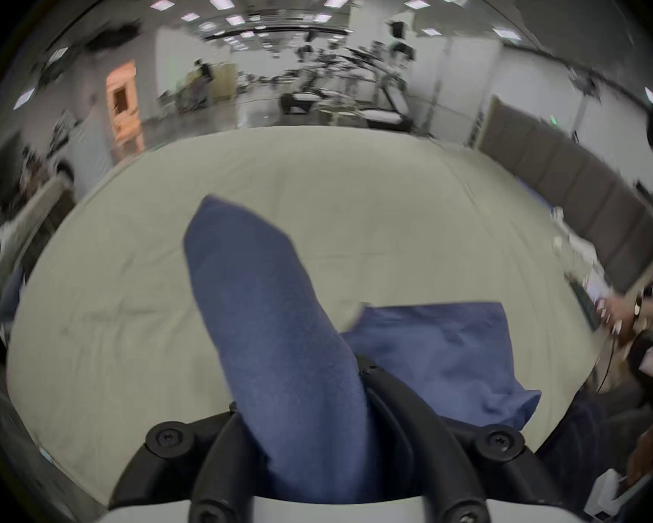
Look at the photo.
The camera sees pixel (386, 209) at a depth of 38.7 centimetres.
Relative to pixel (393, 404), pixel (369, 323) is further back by 17.3 centimetres.
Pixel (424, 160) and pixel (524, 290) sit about 50.2 centimetres from each other.
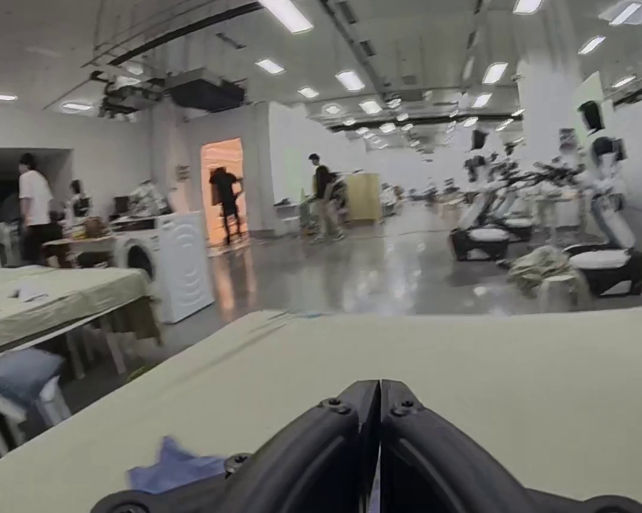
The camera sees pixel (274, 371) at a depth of 79.4 centimetres.
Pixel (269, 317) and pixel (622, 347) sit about 109.2 centimetres from each other.
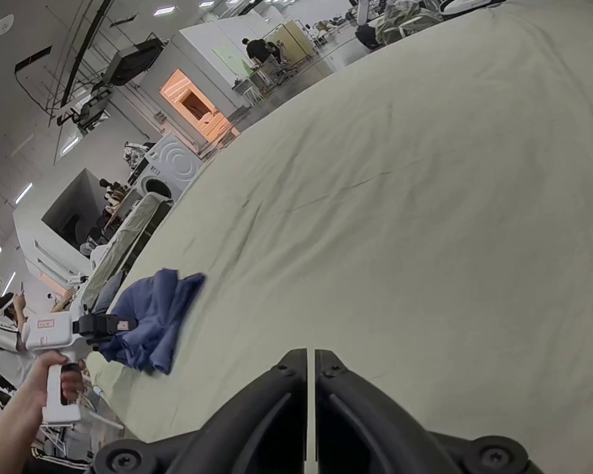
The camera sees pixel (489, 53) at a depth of 30.2 centimetres.
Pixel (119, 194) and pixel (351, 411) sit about 349.4 centimetres from each other.
